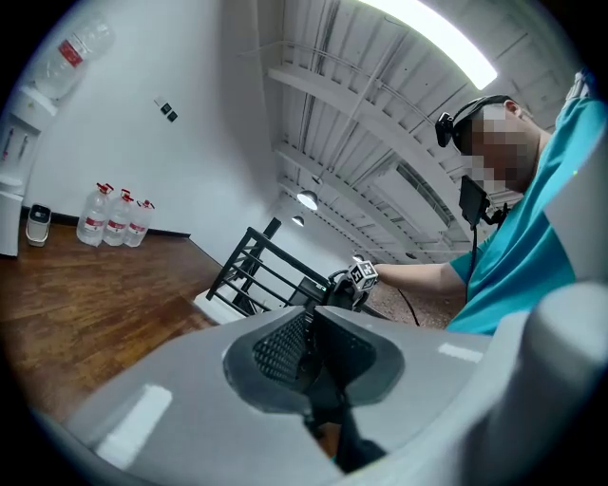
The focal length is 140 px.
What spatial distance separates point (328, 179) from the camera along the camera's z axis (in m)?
3.318

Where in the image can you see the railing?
(256, 271)

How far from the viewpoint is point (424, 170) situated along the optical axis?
161.3 cm

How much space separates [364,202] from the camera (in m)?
3.373
